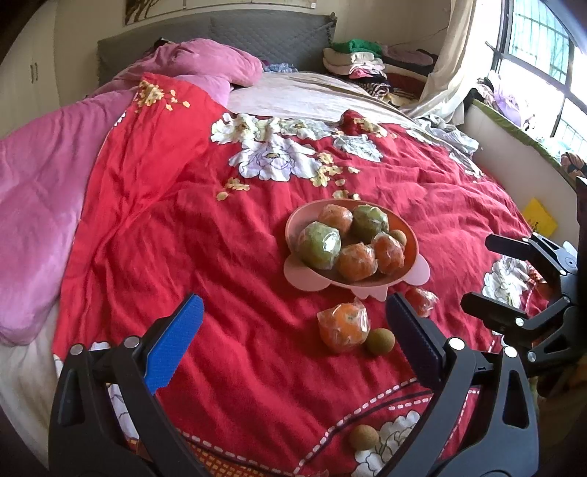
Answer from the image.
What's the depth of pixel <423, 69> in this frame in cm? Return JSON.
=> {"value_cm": 125.5}
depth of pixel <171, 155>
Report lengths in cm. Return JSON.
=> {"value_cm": 30.2}
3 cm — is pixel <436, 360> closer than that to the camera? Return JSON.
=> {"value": false}
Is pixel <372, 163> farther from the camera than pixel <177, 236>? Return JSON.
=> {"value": true}
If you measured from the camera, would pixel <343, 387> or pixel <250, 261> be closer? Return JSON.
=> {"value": "pixel <343, 387>"}
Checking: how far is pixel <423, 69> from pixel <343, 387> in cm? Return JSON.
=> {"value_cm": 212.5}
